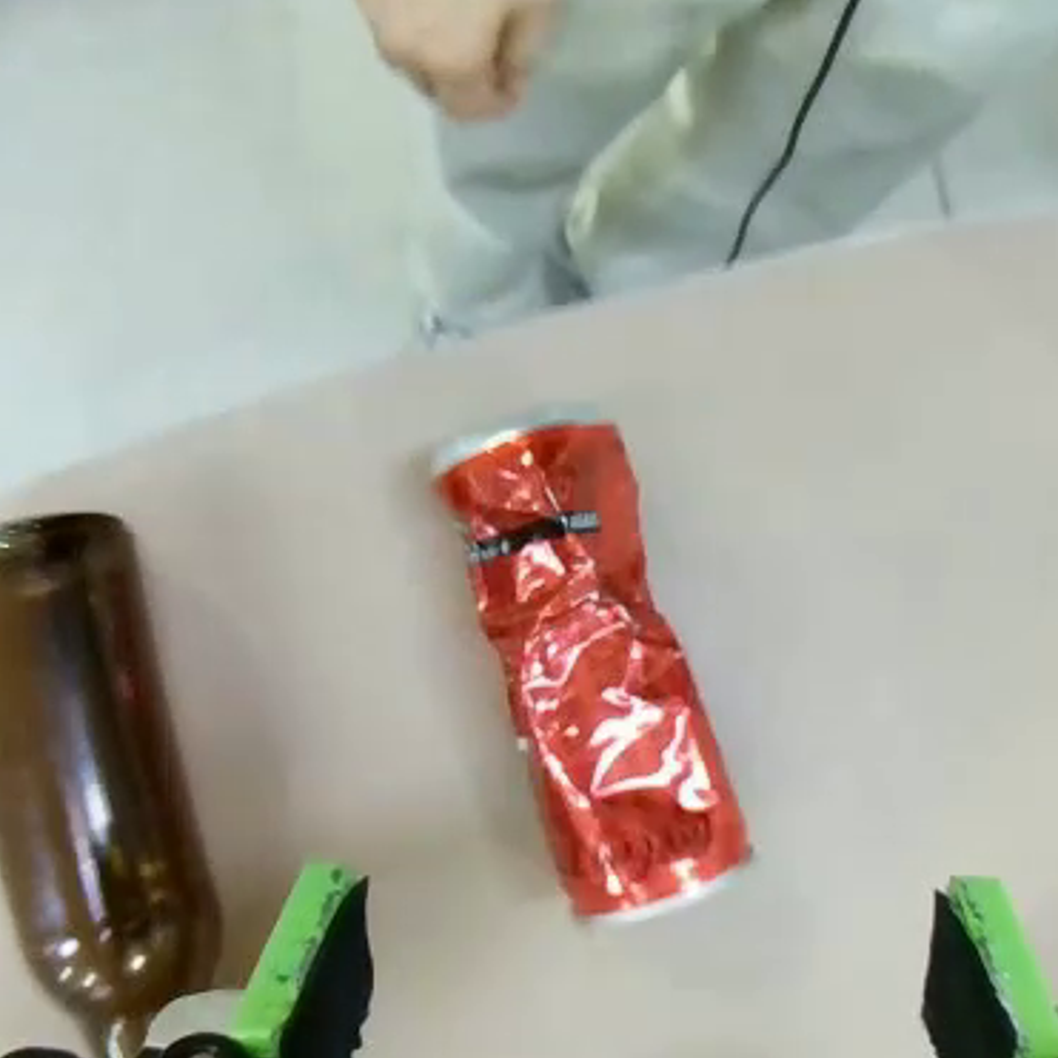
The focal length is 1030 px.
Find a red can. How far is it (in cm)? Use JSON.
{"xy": [594, 668], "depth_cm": 24.4}
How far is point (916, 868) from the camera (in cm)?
31.2
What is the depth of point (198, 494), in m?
0.275
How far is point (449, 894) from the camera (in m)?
0.283
